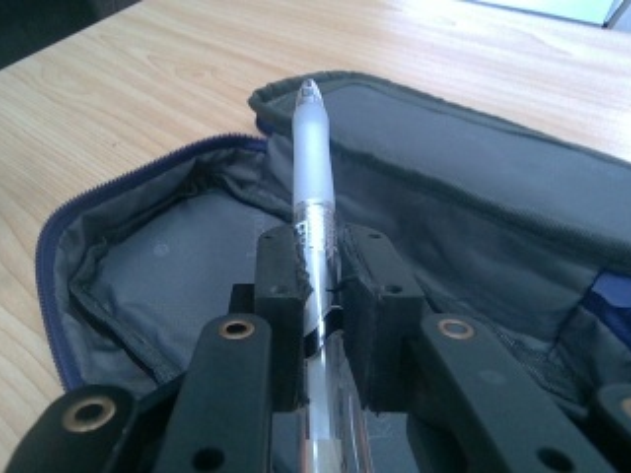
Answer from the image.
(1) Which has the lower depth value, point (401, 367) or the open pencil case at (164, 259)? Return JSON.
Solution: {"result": "point (401, 367)"}
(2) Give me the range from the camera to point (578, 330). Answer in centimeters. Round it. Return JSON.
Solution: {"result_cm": 15}
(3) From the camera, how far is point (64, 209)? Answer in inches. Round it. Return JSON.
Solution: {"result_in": 7}
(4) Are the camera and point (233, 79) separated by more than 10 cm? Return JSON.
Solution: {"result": true}
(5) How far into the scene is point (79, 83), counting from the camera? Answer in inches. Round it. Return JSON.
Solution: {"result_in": 13}
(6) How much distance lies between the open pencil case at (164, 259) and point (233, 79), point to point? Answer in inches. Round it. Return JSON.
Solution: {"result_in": 7}
